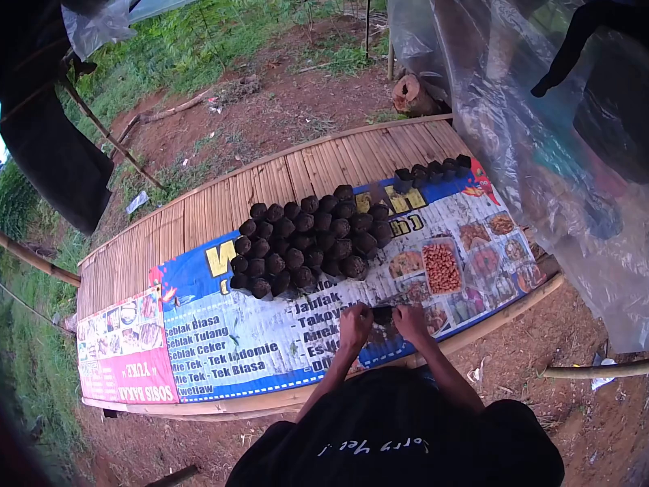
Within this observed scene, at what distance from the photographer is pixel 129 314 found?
828mm

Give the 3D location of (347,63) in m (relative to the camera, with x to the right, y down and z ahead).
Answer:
(0.264, -2.686, 3.006)

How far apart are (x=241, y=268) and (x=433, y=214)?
2.104 ft

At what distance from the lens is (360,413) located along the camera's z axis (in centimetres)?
32.5

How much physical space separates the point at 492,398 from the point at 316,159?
1.693 meters

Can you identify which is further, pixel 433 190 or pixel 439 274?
pixel 433 190

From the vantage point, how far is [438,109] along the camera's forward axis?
3.562 ft

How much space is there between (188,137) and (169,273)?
10.011ft

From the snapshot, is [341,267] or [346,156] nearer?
[341,267]

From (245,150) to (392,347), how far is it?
2413 mm

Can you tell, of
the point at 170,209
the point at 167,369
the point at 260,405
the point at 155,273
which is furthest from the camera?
the point at 170,209

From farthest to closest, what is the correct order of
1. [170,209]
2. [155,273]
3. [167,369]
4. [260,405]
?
[170,209] > [155,273] > [167,369] > [260,405]

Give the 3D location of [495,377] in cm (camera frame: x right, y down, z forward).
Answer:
(105.0, 85.5, 111.8)

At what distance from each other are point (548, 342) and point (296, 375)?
1696 mm

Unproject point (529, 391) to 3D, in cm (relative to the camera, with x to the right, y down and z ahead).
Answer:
(134.6, 101.9, 101.2)

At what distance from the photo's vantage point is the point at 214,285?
812 millimetres

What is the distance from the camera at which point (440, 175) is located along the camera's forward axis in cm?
76.7

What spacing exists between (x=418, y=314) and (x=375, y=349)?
179 millimetres

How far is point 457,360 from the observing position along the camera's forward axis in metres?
1.237

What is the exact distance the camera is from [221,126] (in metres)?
2.818

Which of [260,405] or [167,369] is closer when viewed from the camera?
[260,405]

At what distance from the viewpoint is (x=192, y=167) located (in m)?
2.607

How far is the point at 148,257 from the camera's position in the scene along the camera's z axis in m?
0.932
